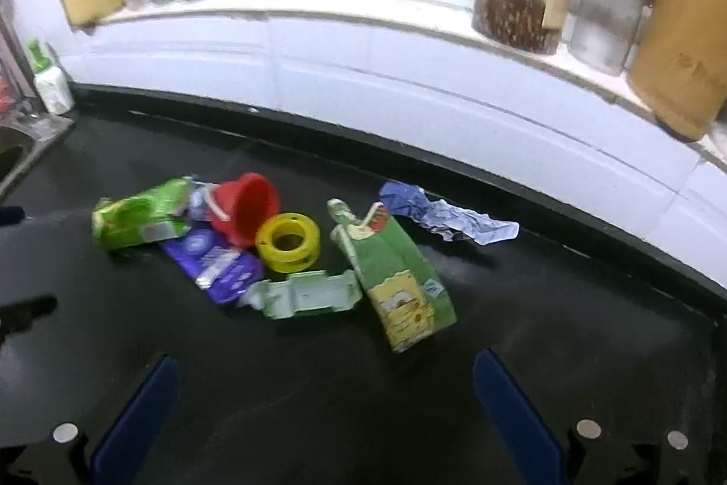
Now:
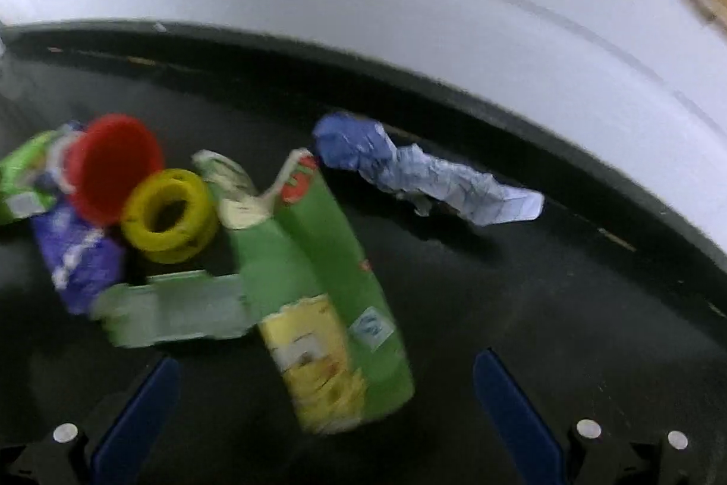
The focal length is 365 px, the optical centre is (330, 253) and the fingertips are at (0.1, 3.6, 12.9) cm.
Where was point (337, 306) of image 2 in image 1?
[415, 276]
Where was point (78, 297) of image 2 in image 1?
[226, 292]
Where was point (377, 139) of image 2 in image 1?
[420, 196]
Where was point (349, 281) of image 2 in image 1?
[418, 266]
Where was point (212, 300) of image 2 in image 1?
[329, 288]
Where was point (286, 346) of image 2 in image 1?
[388, 300]
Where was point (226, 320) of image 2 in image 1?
[340, 299]
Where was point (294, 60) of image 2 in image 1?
[360, 146]
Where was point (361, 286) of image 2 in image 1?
[425, 270]
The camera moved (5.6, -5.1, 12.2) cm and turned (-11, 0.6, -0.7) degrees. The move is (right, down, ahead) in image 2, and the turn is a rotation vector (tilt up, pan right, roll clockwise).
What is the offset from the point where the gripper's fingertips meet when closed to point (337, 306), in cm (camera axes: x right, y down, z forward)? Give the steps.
Same point in image 1: (415, 276)
Lens distortion: small
Without the rotation = (415, 276) rotated by (11, -0.6, 0.7) degrees = (412, 207)
Parallax in y = 207 - 306 = -99 px
Pixels from centre = 207 - 253 = -46 px
Depth = (focal length * move down - pixels from centre * move ahead) / parallax = (365 * (-5.1) - (-46) * 12.2) / (-99) = (-1861.5 - (-561.2)) / (-99) = -1300.3 / (-99) = 13.1 cm
Right of the camera = (x - centre x) * depth / focal length = (337 - 330) * 13.1 / 365 = 0.3 cm
Down from the camera = (y - centre y) * depth / focal length = (306 - 253) * 13.1 / 365 = 1.9 cm
From the fingertips = (right, down, depth) - fingertips = (0.3, 1.9, 13.1) - (0.1, 3.6, 12.9) = (0.2, -1.7, 0.2) cm
Between the fingers? maybe
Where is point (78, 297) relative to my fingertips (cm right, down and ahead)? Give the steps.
Same point in image 1: (226, 292)
Lens distortion: too large to triangulate
Depth by eye ~ 17.3 cm
Right of the camera ~ -14.5 cm
Down from the camera ~ 2.5 cm
From the fingertips = (right, down, depth) - fingertips = (-14.5, 2.5, 17.3) - (0.1, 3.6, 12.9) = (-14.6, -1.1, 4.4) cm
Between the fingers? no
